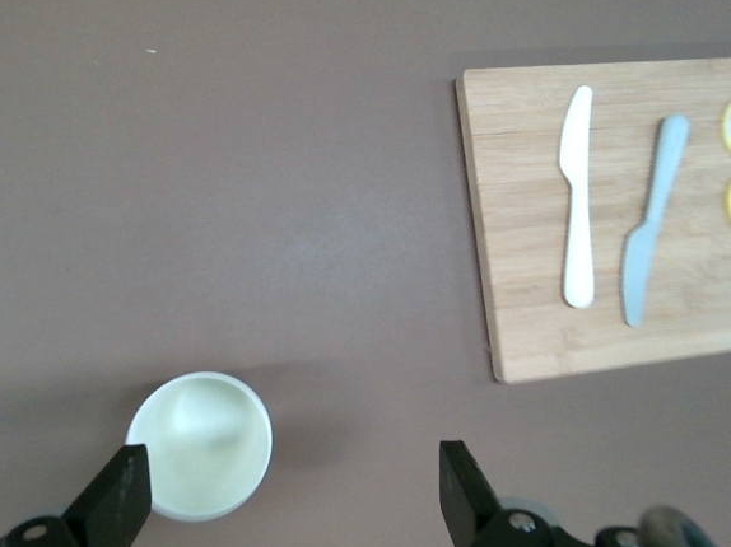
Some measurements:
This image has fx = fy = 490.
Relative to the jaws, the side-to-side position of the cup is 67mm left.
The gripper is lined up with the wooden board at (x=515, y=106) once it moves 158mm right and 160mm up.
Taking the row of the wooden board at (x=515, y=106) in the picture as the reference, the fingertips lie below it.
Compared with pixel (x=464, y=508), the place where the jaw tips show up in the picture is higher.
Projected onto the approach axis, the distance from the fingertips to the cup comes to 146mm.
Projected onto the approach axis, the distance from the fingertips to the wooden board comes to 231mm.
